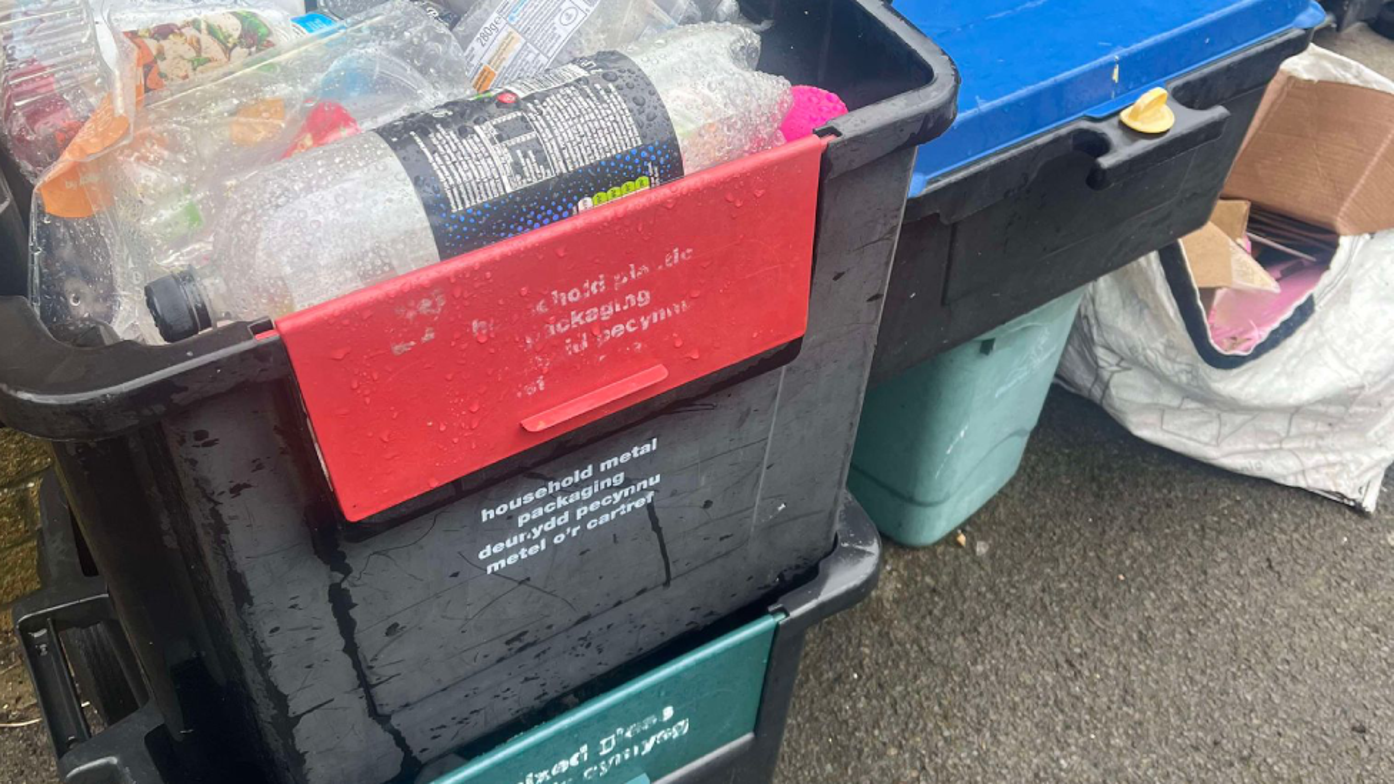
Measured end to end, the red plastic flap slot is approximately 10 in.
Comparing how far the black bin side panel seen at <1043, 244> and the red plastic flap slot are from the camera, the nearer is the red plastic flap slot.
